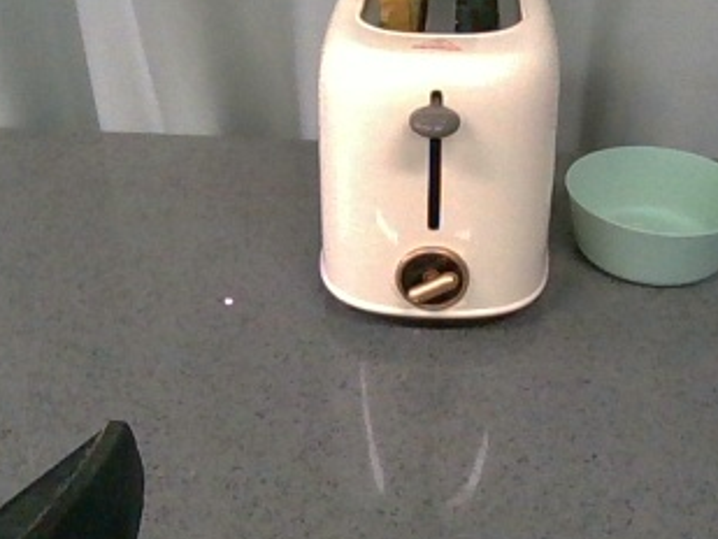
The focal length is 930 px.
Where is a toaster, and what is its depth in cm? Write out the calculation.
Position in the image: (433, 115)
Endpoints: (319, 137), (554, 137)
Apparent size = 554 − 319 = 235 px
True size ≈ 12.3 cm
Distance = focal length × true size ÷ apparent size = 930 × 12.3 ÷ 235 = 48.7 cm
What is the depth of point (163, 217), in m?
0.660
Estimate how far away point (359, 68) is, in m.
0.462
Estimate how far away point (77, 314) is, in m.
0.553
